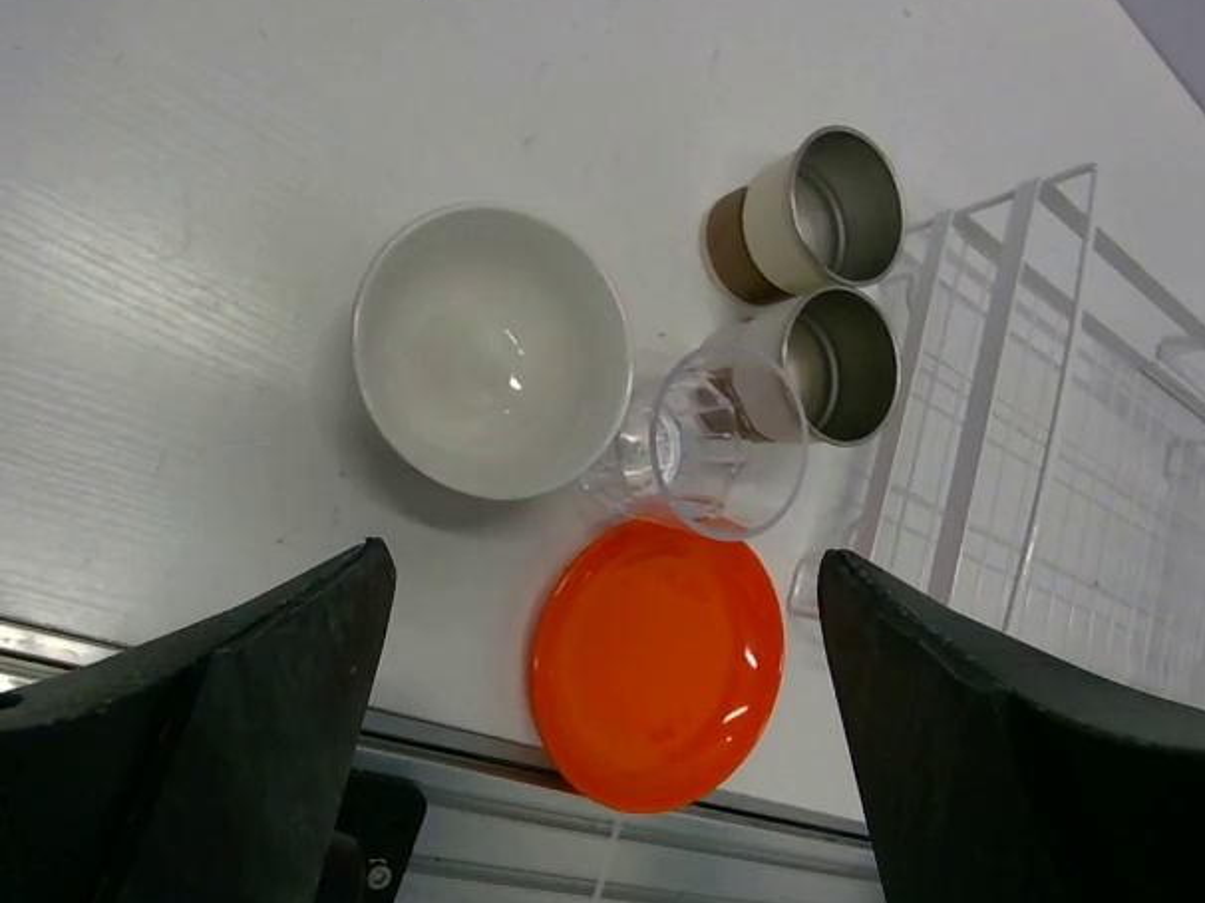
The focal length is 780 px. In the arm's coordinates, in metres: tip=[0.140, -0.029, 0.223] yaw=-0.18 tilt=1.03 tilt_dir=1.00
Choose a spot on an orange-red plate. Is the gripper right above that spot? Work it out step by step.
Orange-red plate: pixel (657, 661)
Where the gripper would land: (356, 522)
Offset right in the image ≈ 0.152 m
Offset up in the image ≈ -0.073 m
Image right, in the arm's axes = (cos(yaw), sin(yaw)) = (cos(-0.18), sin(-0.18)) = (0.984, -0.179)
Image up, in the arm's axes = (-sin(yaw), cos(yaw)) = (0.179, 0.984)
Move = offset right × image right + offset up × image up = 0.152 × (0.984, -0.179) + (-0.073) × (0.179, 0.984) = (0.137, -0.099) m
Goal = tip + move = (0.140, -0.029) + (0.137, -0.099) = (0.277, -0.128) m
Distance to move = √(0.137² + (-0.099)²) = 0.169 m
Lined up (within 0.02 m)? 0.169 ≥ 0.02, so no
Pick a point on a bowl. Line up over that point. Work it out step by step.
Bowl: pixel (492, 355)
Where the gripper would land: (356, 522)
Offset right in the image ≈ 0.061 m
Offset up in the image ≈ 0.079 m
Image right, in the arm's axes = (cos(yaw), sin(yaw)) = (cos(-0.18), sin(-0.18)) = (0.984, -0.179)
Image up, in the arm's axes = (-sin(yaw), cos(yaw)) = (0.179, 0.984)
Move = offset right × image right + offset up × image up = 0.061 × (0.984, -0.179) + 0.079 × (0.179, 0.984) = (0.074, 0.067) m
Goal = tip + move = (0.140, -0.029) + (0.074, 0.067) = (0.214, 0.038) m
Distance to move = √(0.074² + 0.067²) = 0.100 m
Lined up before moving (within 0.02 m)? 0.100 ≥ 0.02, so no
